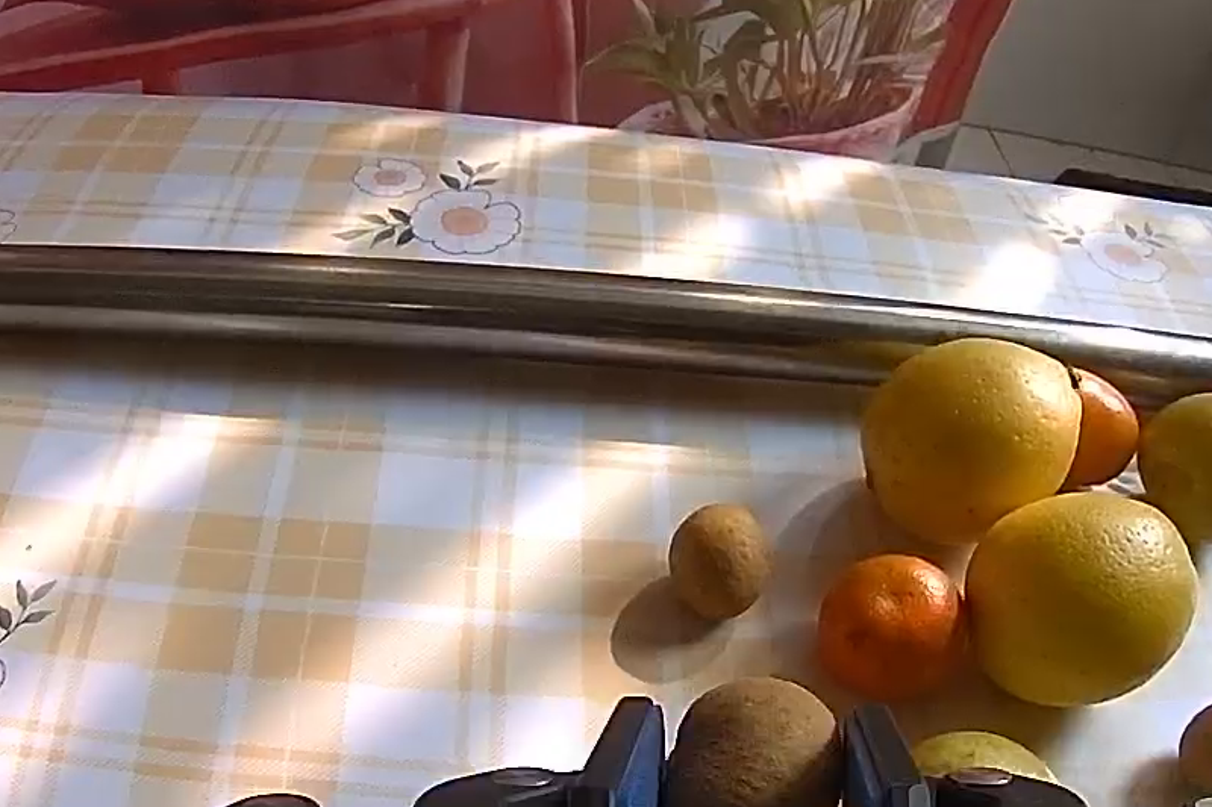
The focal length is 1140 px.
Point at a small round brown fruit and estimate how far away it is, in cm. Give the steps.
Pixel: (720, 557)
Edges: (719, 503), (719, 621)
Apparent span = 621 - 503 = 118 px
Physical span ≈ 2.9 cm
Distance from the camera = focal length * physical span / apparent span = 1140 * 2.9 / 118 = 28.0 cm
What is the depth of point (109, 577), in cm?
25.4
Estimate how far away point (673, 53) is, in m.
0.807
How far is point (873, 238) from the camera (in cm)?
42.4
